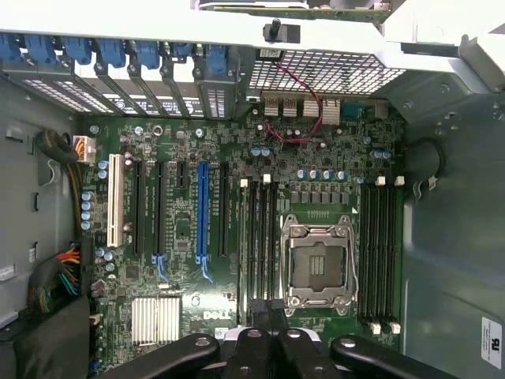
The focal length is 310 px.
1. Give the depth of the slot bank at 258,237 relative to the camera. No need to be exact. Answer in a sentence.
It's about 0.31 m away.
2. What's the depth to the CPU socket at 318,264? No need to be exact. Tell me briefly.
About 0.31 m.
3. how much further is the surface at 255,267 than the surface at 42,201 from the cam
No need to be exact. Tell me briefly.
0.06 m more distance.
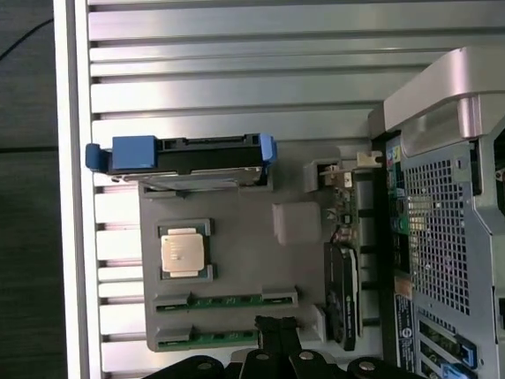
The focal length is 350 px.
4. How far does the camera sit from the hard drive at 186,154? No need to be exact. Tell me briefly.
About 0.22 m.
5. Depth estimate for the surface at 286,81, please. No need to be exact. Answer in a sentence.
The depth is 0.39 m.
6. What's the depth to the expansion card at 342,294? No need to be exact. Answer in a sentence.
I'd say 0.30 m.
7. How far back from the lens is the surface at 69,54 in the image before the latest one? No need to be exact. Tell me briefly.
0.18 m from the camera.
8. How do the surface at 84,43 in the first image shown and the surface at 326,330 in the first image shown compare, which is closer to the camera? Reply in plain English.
The surface at 84,43 in the first image shown, it seems.
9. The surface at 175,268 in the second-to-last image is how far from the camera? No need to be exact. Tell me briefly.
0.30 m from the camera.
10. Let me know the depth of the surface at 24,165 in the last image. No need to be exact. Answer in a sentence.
The surface at 24,165 in the last image sits about 1.23 m away.
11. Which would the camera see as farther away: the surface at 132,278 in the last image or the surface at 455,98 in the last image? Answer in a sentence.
The surface at 132,278 in the last image is the farther one.
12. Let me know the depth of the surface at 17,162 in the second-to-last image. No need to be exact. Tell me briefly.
About 0.22 m.
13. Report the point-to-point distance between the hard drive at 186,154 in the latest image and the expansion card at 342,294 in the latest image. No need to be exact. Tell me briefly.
About 0.18 m.
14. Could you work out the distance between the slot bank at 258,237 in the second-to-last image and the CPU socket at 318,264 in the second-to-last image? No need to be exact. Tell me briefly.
Straight line: 0.07 m.
